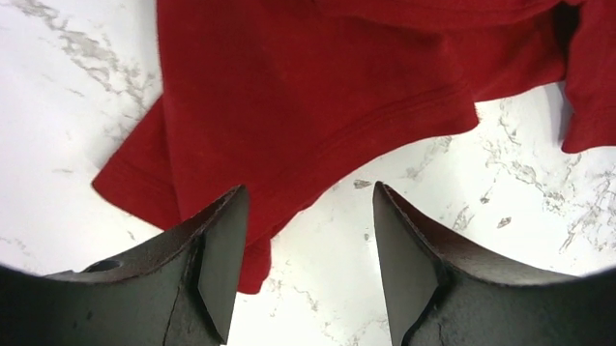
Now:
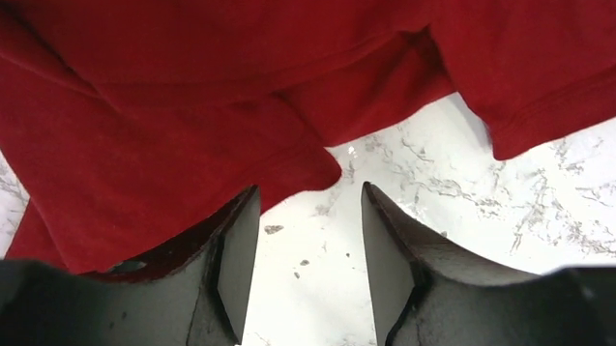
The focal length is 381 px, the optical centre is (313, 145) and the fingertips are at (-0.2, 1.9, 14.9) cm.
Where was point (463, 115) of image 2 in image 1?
[557, 105]
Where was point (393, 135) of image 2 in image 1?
[493, 112]
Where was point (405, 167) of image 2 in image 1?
[495, 146]
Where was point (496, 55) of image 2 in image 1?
[610, 50]
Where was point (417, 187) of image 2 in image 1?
[499, 168]
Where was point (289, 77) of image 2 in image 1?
[466, 18]
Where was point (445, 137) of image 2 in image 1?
[537, 123]
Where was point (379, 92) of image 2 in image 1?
[511, 61]
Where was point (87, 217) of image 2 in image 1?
[217, 128]
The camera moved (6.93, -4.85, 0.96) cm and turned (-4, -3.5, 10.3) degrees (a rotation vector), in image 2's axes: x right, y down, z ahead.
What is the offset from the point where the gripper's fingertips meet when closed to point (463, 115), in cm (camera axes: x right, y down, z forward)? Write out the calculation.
In image 1: (557, 105)
Lens distortion: small
Corrected for the turn = (557, 105) rotated by (4, 3.5, -10.3) degrees = (581, 28)
Parallax in x = 581 − 463 = 118 px
Pixels from centre = 581 − 313 = 268 px
Depth = (focal length × move right − pixels from centre × move ahead) ÷ parallax = (381 × 6.93 − 268 × 0.96) ÷ 118 = (2640.33 − 257.28) ÷ 118 = 2383.05 ÷ 118 = 20.2 cm
Right of the camera = (x − centre x) × depth ÷ focal length = (463 − 313) × 20.2 ÷ 381 = 8.0 cm
Down from the camera = (y − centre y) × depth ÷ focal length = (115 − 145) × 20.2 ÷ 381 = -1.6 cm
From the fingertips = (right, down, depth) − fingertips = (8.0, -1.6, 20.2) − (-0.2, 1.9, 14.9) = (8.2, -3.5, 5.3) cm
Between the fingers? no
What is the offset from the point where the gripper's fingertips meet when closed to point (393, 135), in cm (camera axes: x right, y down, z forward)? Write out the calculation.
In image 1: (493, 112)
Lens distortion: small
Corrected for the turn = (493, 112) rotated by (4, 3.5, -10.3) degrees = (513, 48)
Parallax in x = 513 − 393 = 120 px
Pixels from centre = 513 − 313 = 200 px
Depth = (focal length × move right − pixels from centre × move ahead) ÷ parallax = (381 × 6.93 − 200 × 0.96) ÷ 120 = (2640.33 − 192) ÷ 120 = 2448.33 ÷ 120 = 20.4 cm
Right of the camera = (x − centre x) × depth ÷ focal length = (393 − 313) × 20.4 ÷ 381 = 4.3 cm
Down from the camera = (y − centre y) × depth ÷ focal length = (135 − 145) × 20.4 ÷ 381 = -0.5 cm
From the fingertips = (right, down, depth) − fingertips = (4.3, -0.5, 20.4) − (-0.2, 1.9, 14.9) = (4.5, -2.4, 5.5) cm
Between the fingers? no
